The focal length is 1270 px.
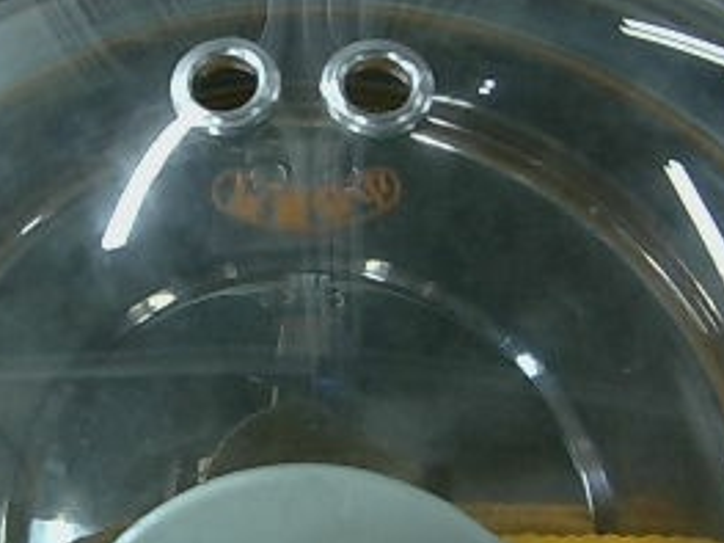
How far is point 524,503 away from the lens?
28.9 centimetres

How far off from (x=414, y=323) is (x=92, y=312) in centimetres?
7.1

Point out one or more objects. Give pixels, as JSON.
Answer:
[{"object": "clear domed lid", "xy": [469, 271]}]

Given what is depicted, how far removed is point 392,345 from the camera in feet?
0.905

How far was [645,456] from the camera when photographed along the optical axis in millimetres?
289

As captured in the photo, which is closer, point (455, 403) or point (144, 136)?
point (144, 136)

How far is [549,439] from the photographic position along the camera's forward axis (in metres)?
0.291

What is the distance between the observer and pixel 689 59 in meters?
0.202

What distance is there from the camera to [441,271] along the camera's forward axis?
0.267 meters

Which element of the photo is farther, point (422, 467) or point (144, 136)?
point (422, 467)

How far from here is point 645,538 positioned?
227mm

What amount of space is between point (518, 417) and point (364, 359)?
37 millimetres

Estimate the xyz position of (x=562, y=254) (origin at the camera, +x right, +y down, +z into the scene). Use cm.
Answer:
(4.1, -0.4, 26.8)

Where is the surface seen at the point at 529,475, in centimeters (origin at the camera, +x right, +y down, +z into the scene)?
(3.6, 4.5, 29.0)

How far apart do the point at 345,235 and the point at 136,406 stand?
56 mm

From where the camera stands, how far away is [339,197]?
25.5cm

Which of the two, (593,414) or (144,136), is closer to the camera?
(144,136)
